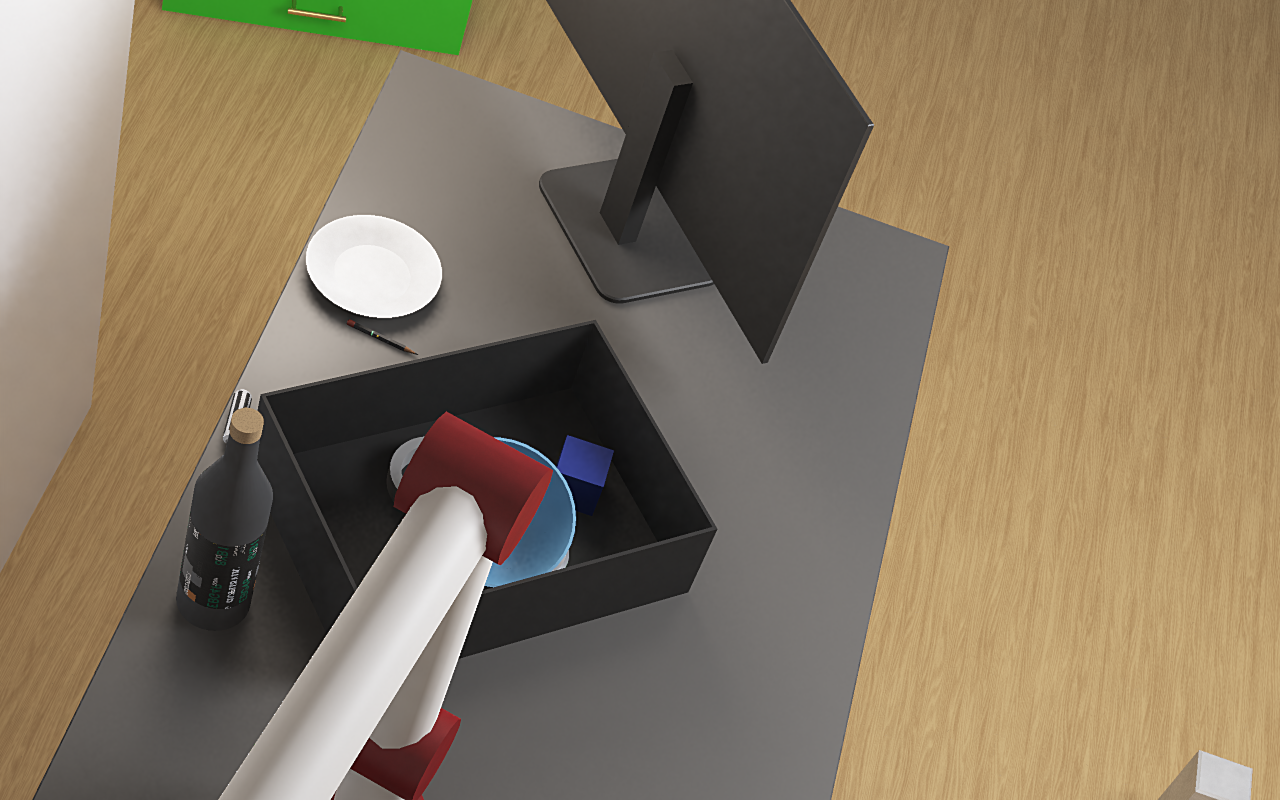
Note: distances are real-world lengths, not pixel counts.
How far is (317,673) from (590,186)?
1.28 meters

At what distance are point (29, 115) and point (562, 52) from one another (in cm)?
187.0

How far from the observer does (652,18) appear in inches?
106.66

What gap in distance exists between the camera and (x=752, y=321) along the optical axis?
103.98 inches

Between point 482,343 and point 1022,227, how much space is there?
2033 millimetres

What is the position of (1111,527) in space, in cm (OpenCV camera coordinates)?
(82.4, 22.3, 405.7)

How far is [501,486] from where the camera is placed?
1826 mm

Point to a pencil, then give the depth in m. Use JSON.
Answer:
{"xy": [379, 336], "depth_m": 2.661}

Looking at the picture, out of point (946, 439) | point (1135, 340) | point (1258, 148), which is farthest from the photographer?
point (1258, 148)

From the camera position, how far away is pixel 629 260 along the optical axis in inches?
111.41

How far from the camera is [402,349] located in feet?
8.73

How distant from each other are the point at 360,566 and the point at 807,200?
0.61 metres

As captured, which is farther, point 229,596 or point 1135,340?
point 1135,340

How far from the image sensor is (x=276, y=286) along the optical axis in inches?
154.87

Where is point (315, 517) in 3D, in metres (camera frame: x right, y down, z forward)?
(-0.329, 0.119, 2.352)

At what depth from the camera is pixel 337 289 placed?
8.814 ft

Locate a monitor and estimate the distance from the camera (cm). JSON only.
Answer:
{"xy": [711, 151], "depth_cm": 264.8}

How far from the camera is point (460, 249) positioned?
9.141 ft

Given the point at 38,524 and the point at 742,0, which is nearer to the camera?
the point at 742,0
